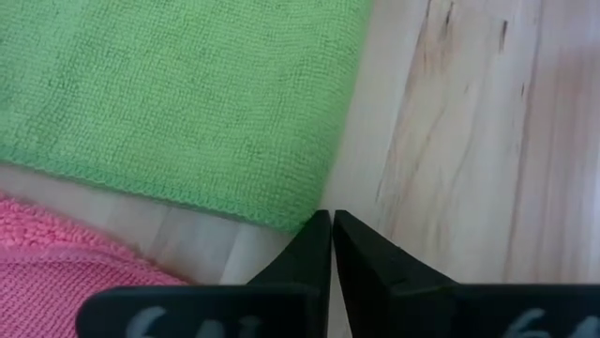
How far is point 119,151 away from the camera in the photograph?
0.115 metres

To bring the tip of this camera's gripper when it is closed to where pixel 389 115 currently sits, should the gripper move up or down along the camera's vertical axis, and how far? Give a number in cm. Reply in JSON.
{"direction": "up", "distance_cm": 4.2}

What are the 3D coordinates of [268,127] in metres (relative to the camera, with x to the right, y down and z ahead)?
(-0.014, -0.018, 0.122)

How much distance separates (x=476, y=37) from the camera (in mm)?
122

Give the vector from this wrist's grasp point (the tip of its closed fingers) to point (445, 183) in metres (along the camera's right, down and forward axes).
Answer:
(0.042, -0.015, 0.001)

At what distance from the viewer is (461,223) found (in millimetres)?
108

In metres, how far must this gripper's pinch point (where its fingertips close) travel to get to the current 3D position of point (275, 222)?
0.021

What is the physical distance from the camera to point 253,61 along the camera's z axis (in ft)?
0.418

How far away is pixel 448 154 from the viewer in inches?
4.42

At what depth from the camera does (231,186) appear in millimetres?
117

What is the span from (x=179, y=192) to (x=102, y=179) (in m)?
0.029

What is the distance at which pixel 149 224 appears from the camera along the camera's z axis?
11.5 cm

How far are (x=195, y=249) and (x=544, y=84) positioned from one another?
153mm

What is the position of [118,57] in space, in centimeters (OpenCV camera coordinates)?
(-7.5, -4.7, 12.3)

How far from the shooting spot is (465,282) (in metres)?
0.104

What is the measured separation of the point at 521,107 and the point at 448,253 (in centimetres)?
6.6

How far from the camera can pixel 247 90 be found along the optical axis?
125 millimetres

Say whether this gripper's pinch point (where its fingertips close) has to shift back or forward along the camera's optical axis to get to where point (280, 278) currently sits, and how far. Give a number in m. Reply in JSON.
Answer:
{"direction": "back", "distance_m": 0.049}

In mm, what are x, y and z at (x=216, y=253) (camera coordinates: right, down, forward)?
(-33, 31, 115)

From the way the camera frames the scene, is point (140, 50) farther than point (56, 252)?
Yes

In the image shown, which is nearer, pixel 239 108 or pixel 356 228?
pixel 356 228

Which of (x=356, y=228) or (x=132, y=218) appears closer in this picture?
(x=356, y=228)

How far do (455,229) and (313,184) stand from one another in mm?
54

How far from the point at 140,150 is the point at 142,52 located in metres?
0.042

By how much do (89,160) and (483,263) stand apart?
0.487ft
